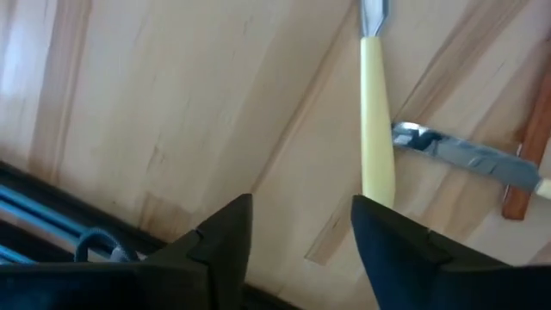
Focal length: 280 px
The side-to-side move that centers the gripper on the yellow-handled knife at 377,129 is 0.051 meters to the right.
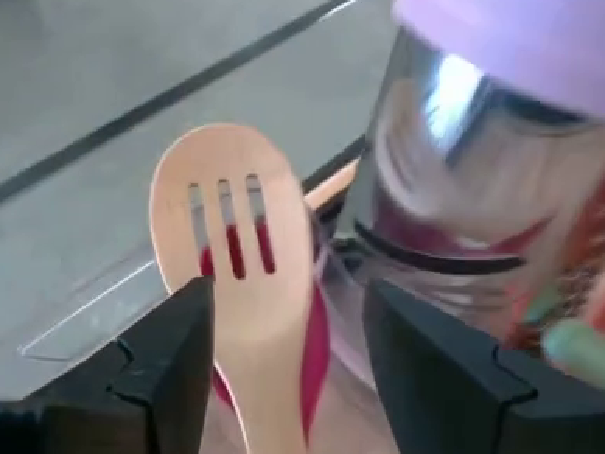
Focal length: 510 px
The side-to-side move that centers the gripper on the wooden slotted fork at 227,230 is 0.017 meters to the left.
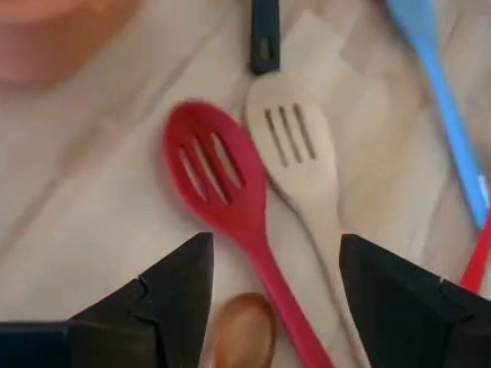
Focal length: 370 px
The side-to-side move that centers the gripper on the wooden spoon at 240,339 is 0.013 meters to the left.
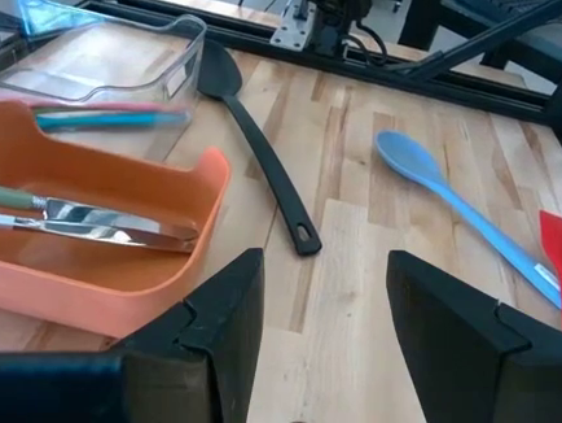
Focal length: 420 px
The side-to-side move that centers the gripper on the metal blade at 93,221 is 0.151 meters to the left.
